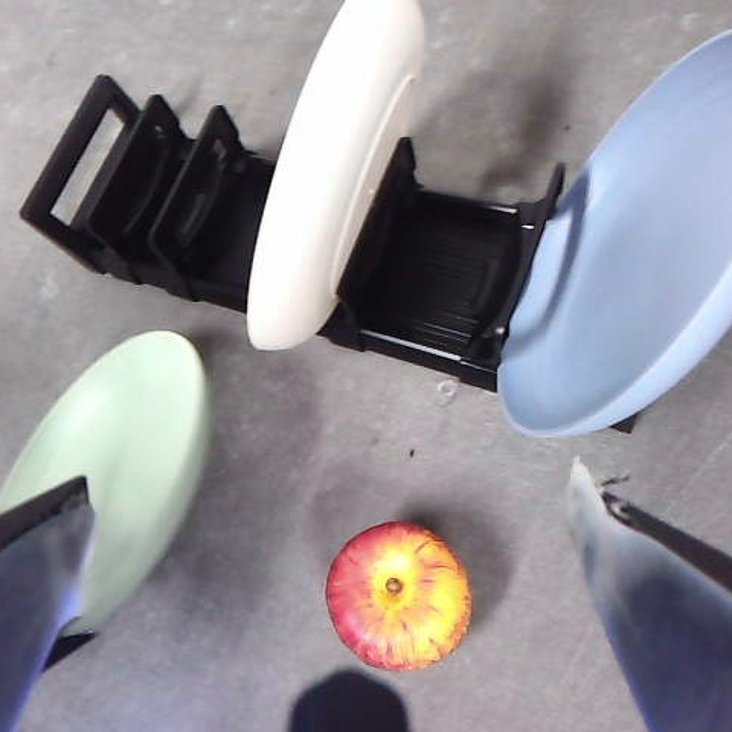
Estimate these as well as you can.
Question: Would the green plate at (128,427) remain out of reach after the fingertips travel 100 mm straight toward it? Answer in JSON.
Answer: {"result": true}

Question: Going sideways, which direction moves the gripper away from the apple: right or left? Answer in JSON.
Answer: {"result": "left"}

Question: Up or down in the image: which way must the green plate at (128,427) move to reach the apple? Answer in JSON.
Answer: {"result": "down"}

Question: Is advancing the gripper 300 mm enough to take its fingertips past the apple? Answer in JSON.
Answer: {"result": true}

